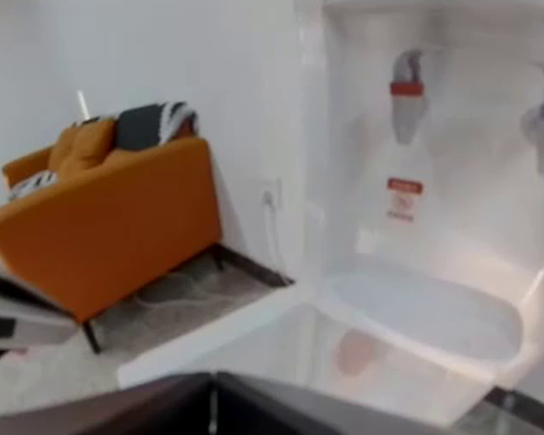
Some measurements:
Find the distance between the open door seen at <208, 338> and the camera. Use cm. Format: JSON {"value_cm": 31.4}
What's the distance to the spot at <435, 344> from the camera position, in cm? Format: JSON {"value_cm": 24.4}
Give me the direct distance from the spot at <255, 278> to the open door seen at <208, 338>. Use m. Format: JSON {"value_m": 0.678}
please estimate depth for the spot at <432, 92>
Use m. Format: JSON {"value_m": 0.210}
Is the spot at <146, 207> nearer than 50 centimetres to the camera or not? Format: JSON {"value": false}
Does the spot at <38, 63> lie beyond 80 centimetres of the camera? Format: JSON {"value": true}
